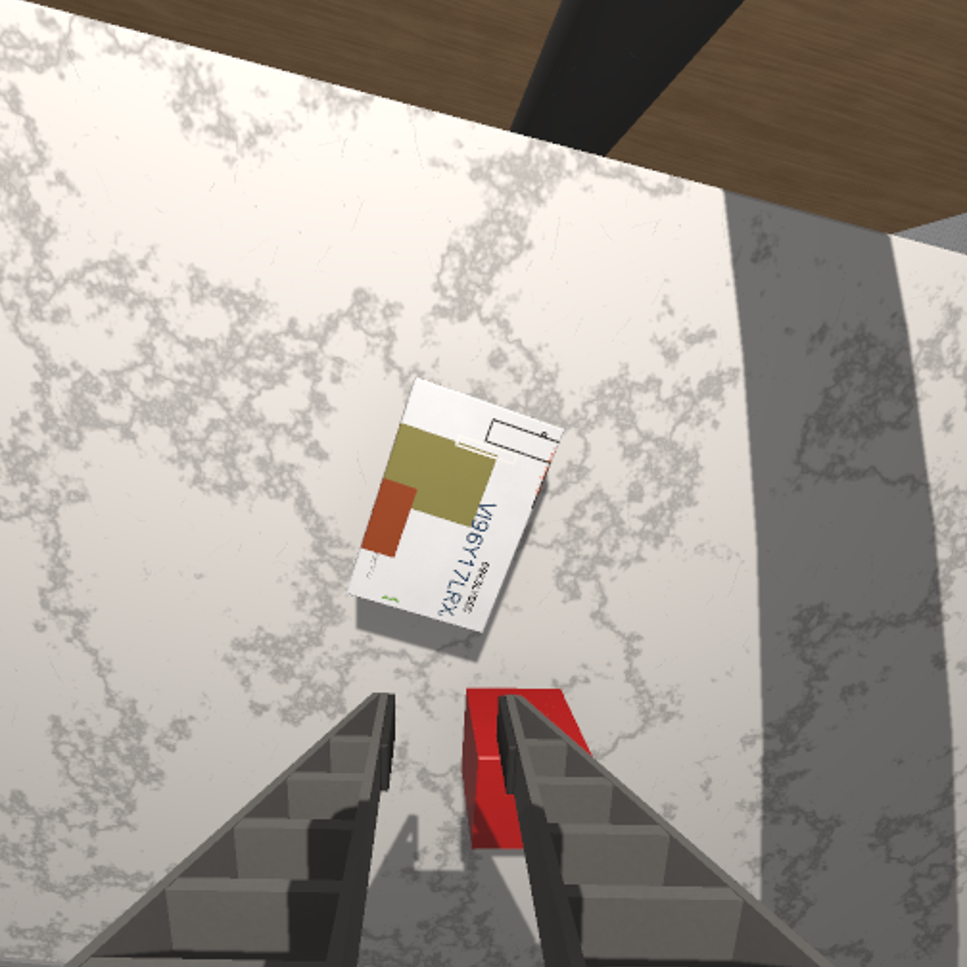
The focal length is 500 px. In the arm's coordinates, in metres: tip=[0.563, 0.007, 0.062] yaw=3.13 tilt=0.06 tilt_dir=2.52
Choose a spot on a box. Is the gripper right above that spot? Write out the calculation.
Box: pixel (451, 505)
Going straight down, the gripper lands at: (426, 517)
Error right in the image ≈ 0.013 m
Error up in the image ≈ 0.006 m
Image right, in the arm's axes = (cos(yaw), sin(yaw)) = (cos(3.13), sin(3.13)) = (-1.000, 0.012)
Image up, in the arm's axes = (-sin(yaw), cos(yaw)) = (-0.012, -1.000)
Move = error right * image right + error up * image up = 0.013 * (-1.000, 0.012) + 0.006 * (-0.012, -1.000) = (-0.013, -0.006) m
New position = tip + move = (0.563, 0.007) + (-0.013, -0.006) = (0.550, 0.001) m
Length of the move = sqrt((-0.013)^2 + (-0.006)^2) = 0.014 m
Lined up (within 0.02 m)? 0.014 < 0.02, so yes
